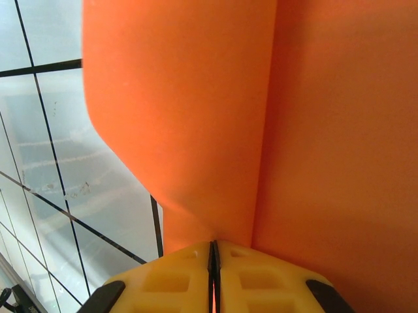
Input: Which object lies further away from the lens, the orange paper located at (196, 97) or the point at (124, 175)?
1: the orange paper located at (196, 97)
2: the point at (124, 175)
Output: 2
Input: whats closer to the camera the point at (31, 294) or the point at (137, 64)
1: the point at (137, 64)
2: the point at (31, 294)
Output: 1
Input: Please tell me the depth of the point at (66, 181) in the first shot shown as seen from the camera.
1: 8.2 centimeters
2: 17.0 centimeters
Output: 2
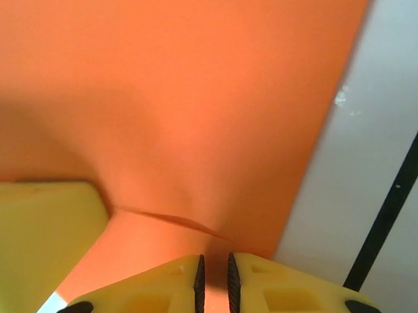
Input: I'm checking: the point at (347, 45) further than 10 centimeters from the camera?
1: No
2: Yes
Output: 1
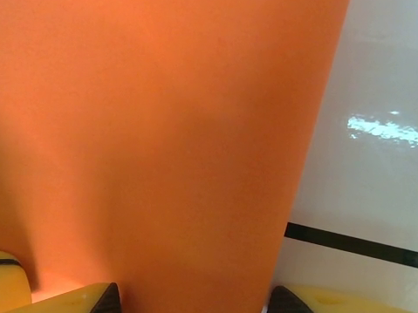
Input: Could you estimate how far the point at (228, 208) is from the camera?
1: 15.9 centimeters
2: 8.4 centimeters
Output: 2
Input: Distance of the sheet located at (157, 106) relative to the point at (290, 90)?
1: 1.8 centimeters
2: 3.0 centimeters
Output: 2
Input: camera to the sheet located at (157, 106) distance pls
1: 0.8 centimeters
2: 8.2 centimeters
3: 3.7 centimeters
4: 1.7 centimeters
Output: 2
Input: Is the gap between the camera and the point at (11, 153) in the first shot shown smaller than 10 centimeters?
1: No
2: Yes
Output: 1
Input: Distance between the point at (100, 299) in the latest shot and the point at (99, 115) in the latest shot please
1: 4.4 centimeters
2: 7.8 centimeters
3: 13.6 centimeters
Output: 1
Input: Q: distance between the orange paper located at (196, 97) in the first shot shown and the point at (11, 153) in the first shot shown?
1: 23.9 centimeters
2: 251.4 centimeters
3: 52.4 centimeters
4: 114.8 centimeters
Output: 1
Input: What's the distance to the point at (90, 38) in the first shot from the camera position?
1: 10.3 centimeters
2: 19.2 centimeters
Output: 1
